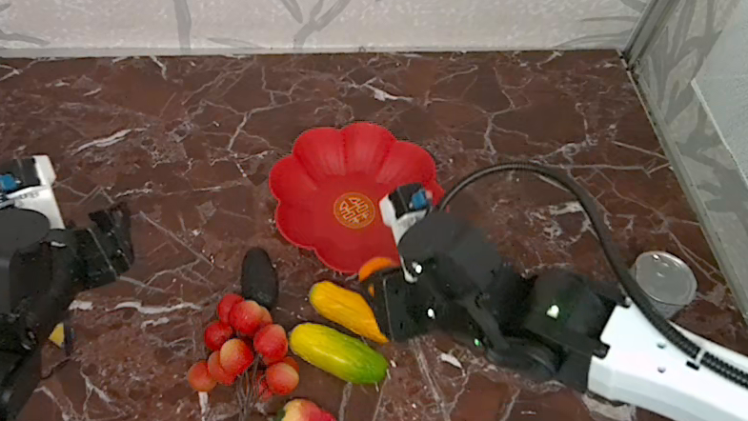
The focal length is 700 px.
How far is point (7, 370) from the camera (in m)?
0.524
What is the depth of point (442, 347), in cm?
90.9
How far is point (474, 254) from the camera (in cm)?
57.4
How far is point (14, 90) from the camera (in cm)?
118.8
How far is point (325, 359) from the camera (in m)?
0.851
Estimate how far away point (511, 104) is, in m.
1.174
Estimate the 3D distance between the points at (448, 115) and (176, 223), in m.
0.480
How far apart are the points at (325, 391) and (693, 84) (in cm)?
63.1
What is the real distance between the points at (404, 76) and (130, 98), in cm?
47.0
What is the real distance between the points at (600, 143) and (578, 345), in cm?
69.3
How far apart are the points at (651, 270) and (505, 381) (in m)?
0.246
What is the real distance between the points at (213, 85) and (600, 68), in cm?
67.6
